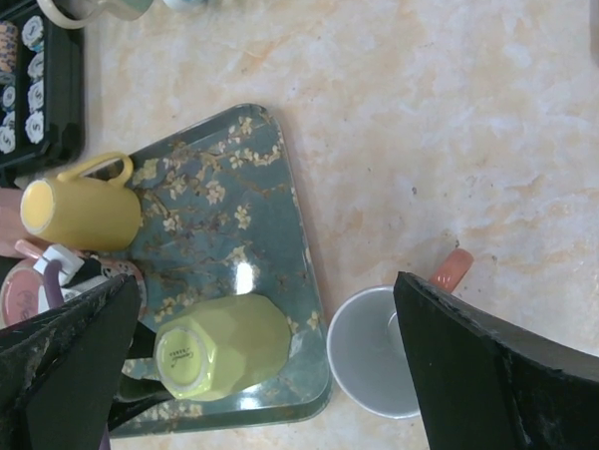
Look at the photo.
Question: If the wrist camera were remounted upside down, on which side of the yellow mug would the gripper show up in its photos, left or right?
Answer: left

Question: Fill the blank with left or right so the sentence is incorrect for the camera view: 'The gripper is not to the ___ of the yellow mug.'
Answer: right

